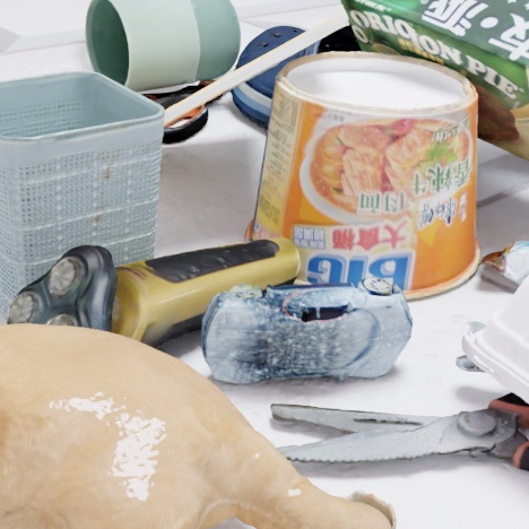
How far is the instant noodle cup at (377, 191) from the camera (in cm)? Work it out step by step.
Edges: (406, 56), (408, 299)
Actual size parallel to the image plane ~ 14.9 cm
Size in pixels = sqrt((408 - 406)**2 + (299 - 56)**2) = 243 px
Focal length ~ 1040 px
Depth = focal length * actual size / size in pixels = 1040 * 14.9 / 243 = 63.8 cm
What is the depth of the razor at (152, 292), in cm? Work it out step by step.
Edges: (21, 291), (294, 280)
Actual size parallel to the image plane ~ 13.9 cm
Size in pixels = sqrt((294 - 21)**2 + (291 - 280)**2) = 273 px
Depth = focal length * actual size / size in pixels = 1040 * 13.9 / 273 = 53.0 cm
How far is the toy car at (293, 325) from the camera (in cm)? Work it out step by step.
Edges: (201, 335), (412, 326)
Actual size parallel to the image plane ~ 10.3 cm
Size in pixels = sqrt((412 - 201)**2 + (335 - 326)**2) = 211 px
Depth = focal length * actual size / size in pixels = 1040 * 10.3 / 211 = 50.8 cm
